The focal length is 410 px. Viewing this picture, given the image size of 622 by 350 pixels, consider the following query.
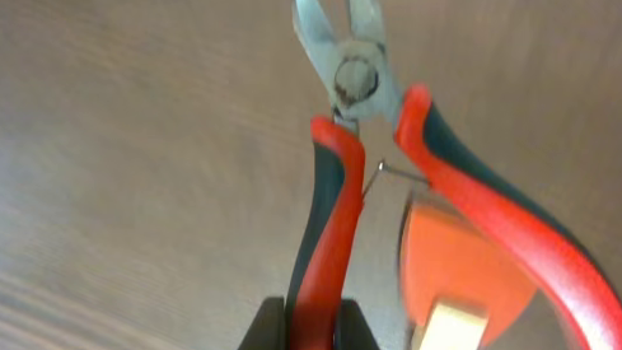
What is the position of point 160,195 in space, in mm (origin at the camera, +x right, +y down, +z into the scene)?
(-94, 13, 258)

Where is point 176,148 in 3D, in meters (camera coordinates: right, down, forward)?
(-0.085, -0.017, 0.258)

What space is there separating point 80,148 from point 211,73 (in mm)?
94

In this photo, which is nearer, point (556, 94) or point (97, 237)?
point (97, 237)

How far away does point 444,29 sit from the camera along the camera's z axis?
27.0cm

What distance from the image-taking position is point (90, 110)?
0.832 feet

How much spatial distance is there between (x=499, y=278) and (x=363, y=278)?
0.287 feet

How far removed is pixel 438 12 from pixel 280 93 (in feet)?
0.385

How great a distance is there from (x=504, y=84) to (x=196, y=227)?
8.74 inches

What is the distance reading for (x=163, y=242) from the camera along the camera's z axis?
0.259 metres

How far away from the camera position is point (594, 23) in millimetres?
278

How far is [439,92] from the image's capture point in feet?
0.889

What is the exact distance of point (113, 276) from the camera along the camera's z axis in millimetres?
257

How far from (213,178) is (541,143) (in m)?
0.219

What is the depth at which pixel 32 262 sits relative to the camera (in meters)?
0.253

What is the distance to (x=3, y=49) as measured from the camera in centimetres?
24.8

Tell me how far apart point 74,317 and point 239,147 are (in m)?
0.148

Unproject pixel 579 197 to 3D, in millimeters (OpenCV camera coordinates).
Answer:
(182, 15, 281)

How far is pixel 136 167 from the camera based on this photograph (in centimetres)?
25.7

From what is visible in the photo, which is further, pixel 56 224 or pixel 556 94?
pixel 556 94
